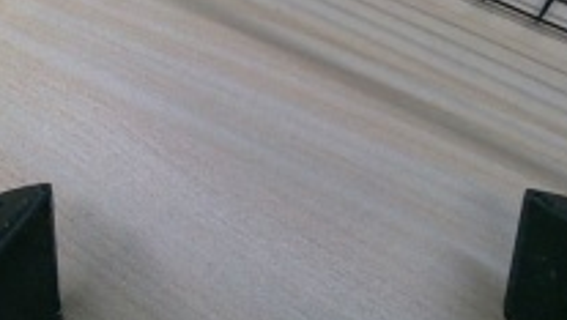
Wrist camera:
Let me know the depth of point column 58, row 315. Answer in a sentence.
Its depth is about 9.8 cm.
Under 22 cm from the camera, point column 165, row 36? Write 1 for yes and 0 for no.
1
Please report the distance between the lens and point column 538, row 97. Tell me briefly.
13.0 cm, roughly.
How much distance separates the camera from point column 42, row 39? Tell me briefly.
Roughly 12.9 cm from the viewpoint.
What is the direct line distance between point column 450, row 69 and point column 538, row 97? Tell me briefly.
Best guess: 1.9 cm.
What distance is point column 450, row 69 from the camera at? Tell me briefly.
13.2 cm or so.
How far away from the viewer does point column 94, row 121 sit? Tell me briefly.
11.9 cm.
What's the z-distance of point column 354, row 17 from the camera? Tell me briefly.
Roughly 13.8 cm.
